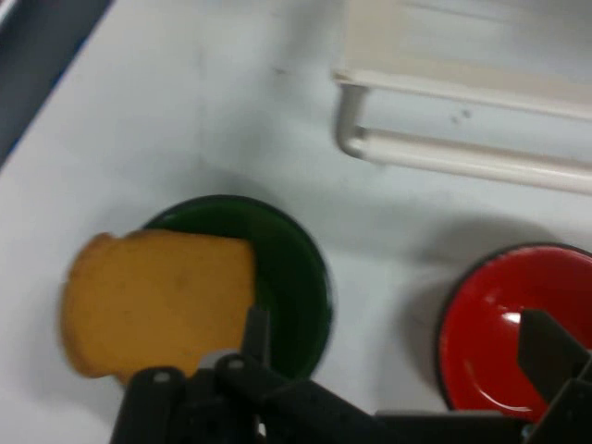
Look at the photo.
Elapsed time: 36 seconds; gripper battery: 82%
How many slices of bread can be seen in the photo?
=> There is one slice of bread.
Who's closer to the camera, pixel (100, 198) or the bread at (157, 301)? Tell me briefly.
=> I'd say the bread at (157, 301).
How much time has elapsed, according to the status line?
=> 36 seconds
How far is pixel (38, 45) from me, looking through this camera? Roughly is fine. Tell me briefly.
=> Roughly 604 millimetres from the viewpoint.
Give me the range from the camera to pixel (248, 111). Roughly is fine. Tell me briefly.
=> Depth: 465 millimetres.
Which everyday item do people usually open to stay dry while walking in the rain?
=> An umbrella
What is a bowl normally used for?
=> Holding food
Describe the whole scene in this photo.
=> A camera looks down on a white surface with a green bowl on the left and a red bowl on the right. A brown, bread-like slice rests over the green bowl, and a pale frame with a bar is near the top right. Dark gripper parts show along the bottom edge.
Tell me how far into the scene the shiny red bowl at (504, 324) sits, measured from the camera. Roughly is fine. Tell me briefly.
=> The depth is 428 millimetres.
